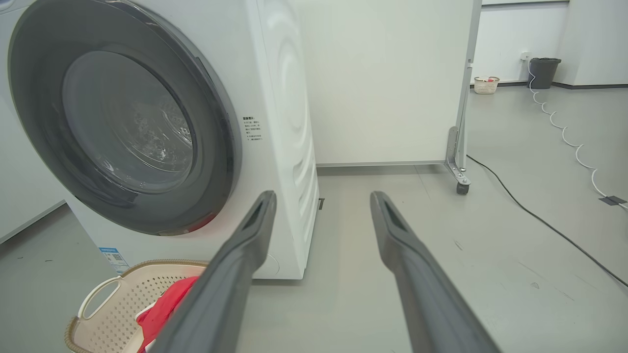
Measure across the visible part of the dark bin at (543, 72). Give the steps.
Actual size ≈ 25.8 cm
Endpoints: (542, 89), (545, 58)
Size in pixels = √((545 − 542)² + (89 − 58)²) = 31 px
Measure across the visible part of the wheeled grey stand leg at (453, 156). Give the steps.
Actual size ≈ 23.9 cm
Endpoints: (448, 133), (461, 194)
Size in pixels = √((461 − 448)² + (194 − 133)²) = 62 px
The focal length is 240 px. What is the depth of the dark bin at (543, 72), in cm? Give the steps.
Distance = focal length × actual size ÷ size in pixels = 240 × 25.8 ÷ 31 = 199.7 cm
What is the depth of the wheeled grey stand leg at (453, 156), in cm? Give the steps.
Distance = focal length × actual size ÷ size in pixels = 240 × 23.9 ÷ 62 = 92.5 cm
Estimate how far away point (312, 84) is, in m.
0.91
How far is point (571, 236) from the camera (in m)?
0.65
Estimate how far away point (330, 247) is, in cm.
72.6
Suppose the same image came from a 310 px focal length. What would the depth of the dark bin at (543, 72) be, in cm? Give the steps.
Distance = focal length × actual size ÷ size in pixels = 310 × 25.8 ÷ 31 = 258.0 cm
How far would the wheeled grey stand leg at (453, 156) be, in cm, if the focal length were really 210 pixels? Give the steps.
Distance = focal length × actual size ÷ size in pixels = 210 × 23.9 ÷ 62 = 81.0 cm
